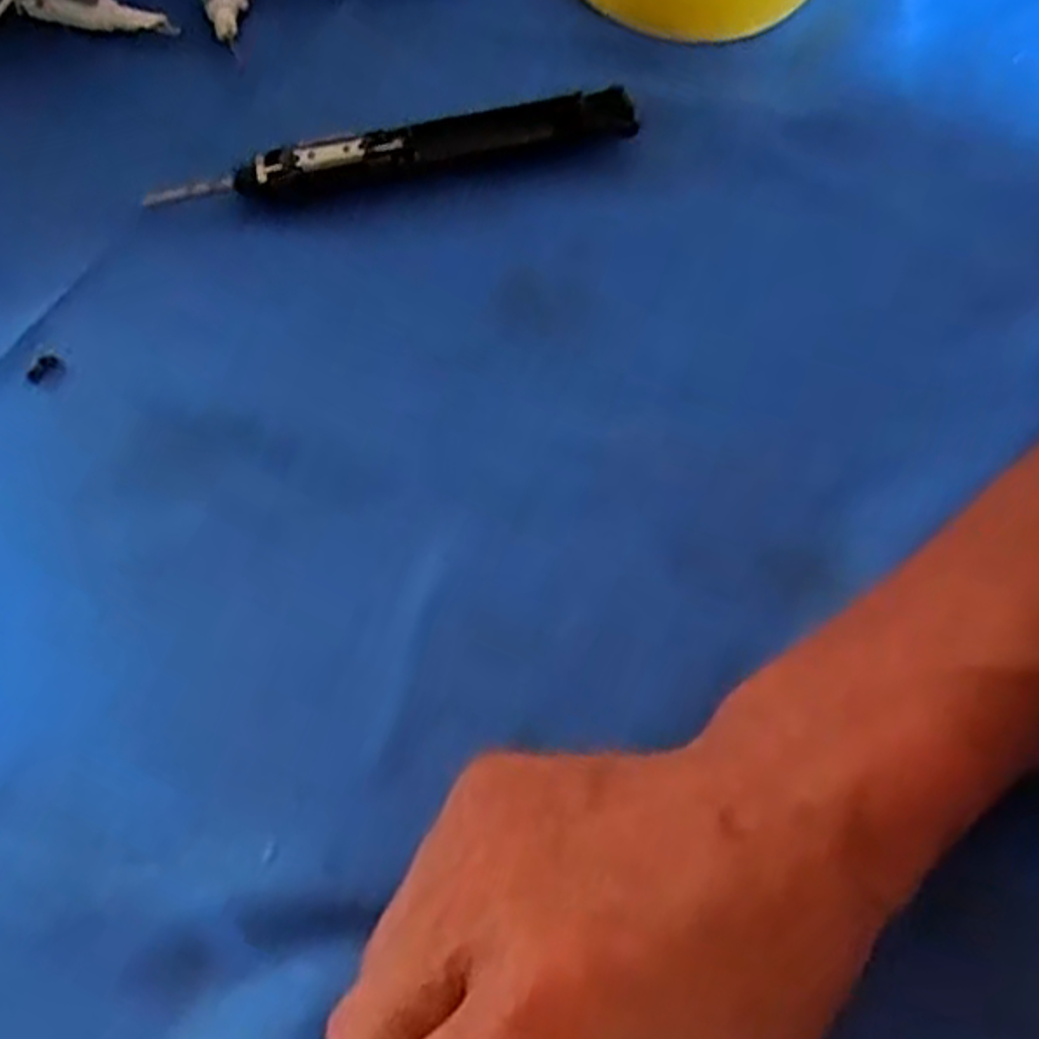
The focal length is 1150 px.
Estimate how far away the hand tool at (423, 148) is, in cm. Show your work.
Opposite edges: (144, 205), (637, 111)
Actual size across the view: about 17.4 cm
Apparent size = sqrt((637 - 144)^2 + (205 - 111)^2) = 502 px
Depth = focal length * actual size / apparent size = 1150 * 17.4 / 502 = 39.9 cm
